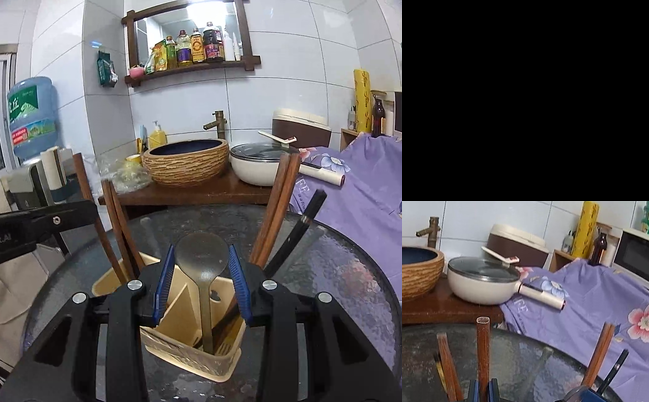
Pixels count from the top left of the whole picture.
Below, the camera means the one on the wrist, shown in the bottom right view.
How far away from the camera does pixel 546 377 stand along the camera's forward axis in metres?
0.487

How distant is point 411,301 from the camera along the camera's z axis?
640 millimetres

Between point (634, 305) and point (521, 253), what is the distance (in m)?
0.549

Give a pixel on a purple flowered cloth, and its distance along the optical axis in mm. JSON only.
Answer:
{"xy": [621, 327], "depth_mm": 792}

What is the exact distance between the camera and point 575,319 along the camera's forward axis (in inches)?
30.40

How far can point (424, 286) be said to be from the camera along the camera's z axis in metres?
0.639

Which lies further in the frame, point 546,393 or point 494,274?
point 494,274

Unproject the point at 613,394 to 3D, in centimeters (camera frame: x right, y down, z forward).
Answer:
(25.0, 23.7, 48.0)

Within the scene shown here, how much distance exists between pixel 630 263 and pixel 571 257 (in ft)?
1.179

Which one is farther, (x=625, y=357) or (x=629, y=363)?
(x=629, y=363)

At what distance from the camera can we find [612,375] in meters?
0.202

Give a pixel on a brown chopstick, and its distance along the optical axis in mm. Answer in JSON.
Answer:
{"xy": [482, 354], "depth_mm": 107}

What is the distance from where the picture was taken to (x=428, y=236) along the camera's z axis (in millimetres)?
912

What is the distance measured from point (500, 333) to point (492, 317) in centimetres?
11.1

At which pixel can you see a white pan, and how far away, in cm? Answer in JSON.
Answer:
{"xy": [486, 280], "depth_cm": 67.6}

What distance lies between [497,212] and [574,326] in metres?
0.708

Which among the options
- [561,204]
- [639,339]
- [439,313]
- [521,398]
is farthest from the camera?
[561,204]

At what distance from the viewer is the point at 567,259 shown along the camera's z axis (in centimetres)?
122.7

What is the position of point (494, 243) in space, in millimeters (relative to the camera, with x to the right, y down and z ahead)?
(-134, -269, 917)

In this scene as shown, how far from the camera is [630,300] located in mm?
820
